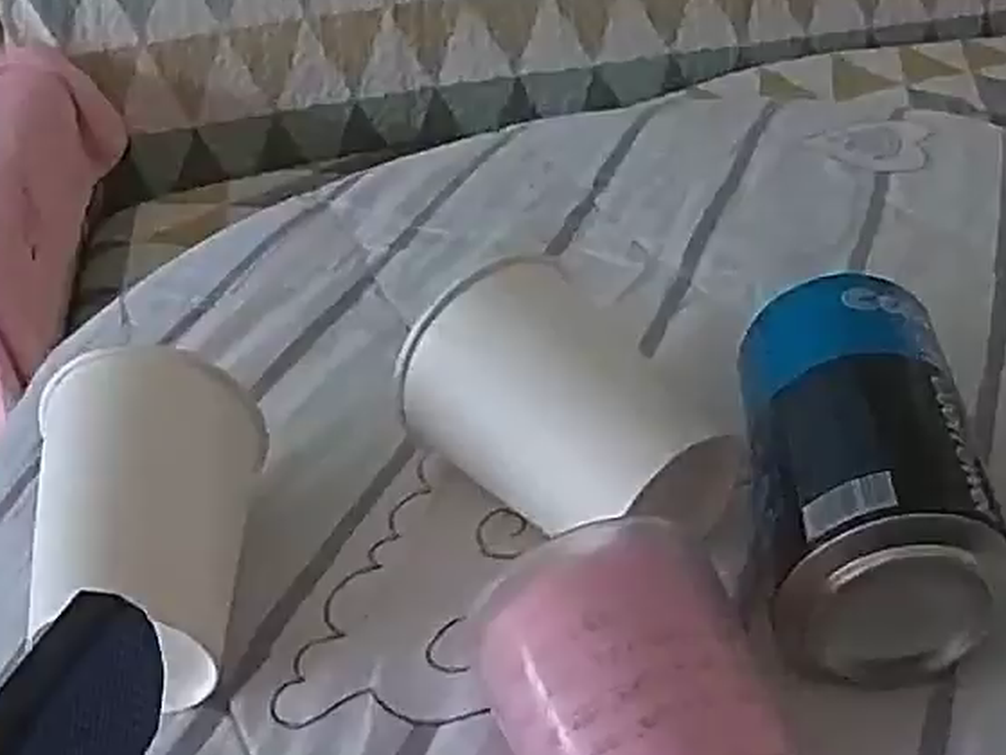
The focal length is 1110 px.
| the blue-black can at <881, 561> range from camera | 10.0 inches |
| the blue-black can at <881, 561> aperture needed | 2.4 inches |
| the pink cup at <640, 725> depth | 8.5 inches |
